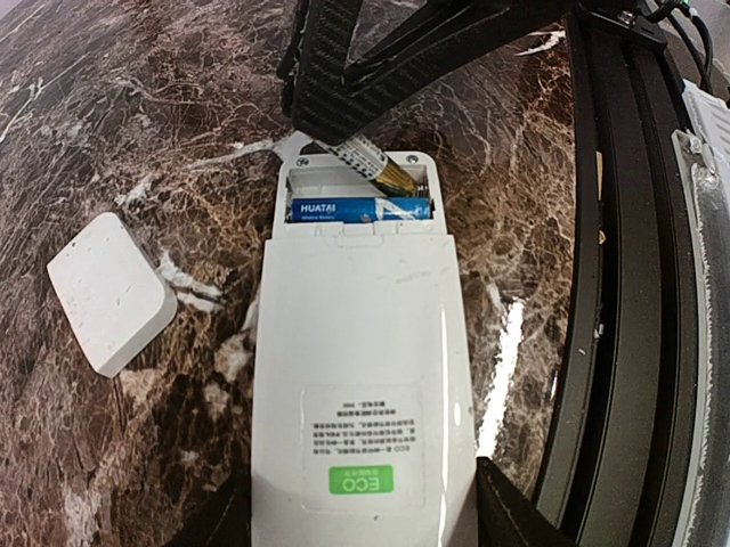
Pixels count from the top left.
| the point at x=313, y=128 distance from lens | 94 mm |
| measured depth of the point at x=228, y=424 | 105 mm |
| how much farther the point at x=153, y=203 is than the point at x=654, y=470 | 49 mm |
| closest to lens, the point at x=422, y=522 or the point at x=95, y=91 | The point at x=422, y=522 |
